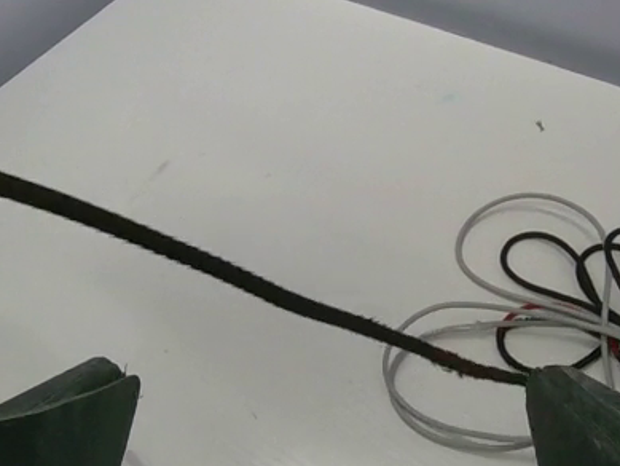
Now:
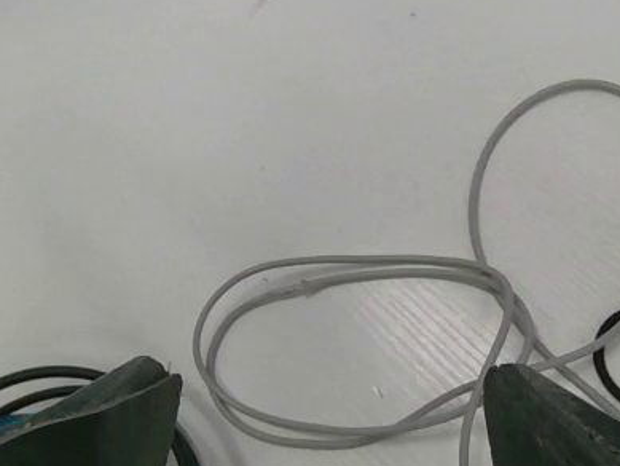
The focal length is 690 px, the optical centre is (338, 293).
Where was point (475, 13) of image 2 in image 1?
[311, 172]
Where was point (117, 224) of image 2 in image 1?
[44, 322]
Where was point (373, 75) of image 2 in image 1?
[243, 212]
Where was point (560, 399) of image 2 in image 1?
on the gripper
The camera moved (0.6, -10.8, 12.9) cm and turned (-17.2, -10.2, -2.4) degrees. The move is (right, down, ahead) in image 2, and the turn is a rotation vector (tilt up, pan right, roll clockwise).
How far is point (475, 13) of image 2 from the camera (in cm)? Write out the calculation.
Match in image 1: (311, 172)
Lens distortion: small
Corrected for the turn = (311, 172) rotated by (17.2, 10.2, 2.4) degrees = (450, -62)
Parallax in y = -62 - 13 = -75 px
Pixels from centre = -62 - 293 = -355 px
Depth = (focal length × move down - pixels from centre × move ahead) / parallax = (690 × (-10.8) - (-355) × 12.9) / (-75) = (-7452 - (-4579.5)) / (-75) = -2872.5 / (-75) = 38.3 cm
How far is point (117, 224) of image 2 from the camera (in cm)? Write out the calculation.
Match in image 1: (44, 322)
Lens distortion: small
Corrected for the turn = (44, 322) rotated by (17.2, 10.2, 2.4) degrees = (177, 105)
Parallax in y = 105 - 224 = -119 px
Pixels from centre = 105 - 293 = -188 px
Depth = (focal length × move down - pixels from centre × move ahead) / parallax = (690 × (-10.8) - (-188) × 12.9) / (-119) = (-7452 - (-2425.2)) / (-119) = -5026.8 / (-119) = 42.2 cm
